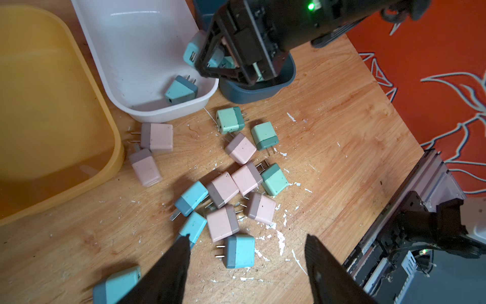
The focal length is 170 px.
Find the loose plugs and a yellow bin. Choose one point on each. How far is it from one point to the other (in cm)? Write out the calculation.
Loose plugs: pixel (222, 189), depth ≈ 27.7 cm
Yellow bin: pixel (52, 105), depth ≈ 25.3 cm
Difference in the image plane ≈ 27.9 cm
Depth difference = 27.7 - 25.3 = 2.4 cm
Straight-line distance = √(difference in the image plane² + depth difference²) = √(27.9² + 2.4²) = 28.0 cm
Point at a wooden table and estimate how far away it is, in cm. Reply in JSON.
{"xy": [341, 131], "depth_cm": 43.8}
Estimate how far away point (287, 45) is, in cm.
15.7
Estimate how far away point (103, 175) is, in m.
0.201
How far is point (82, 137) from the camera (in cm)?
25.5
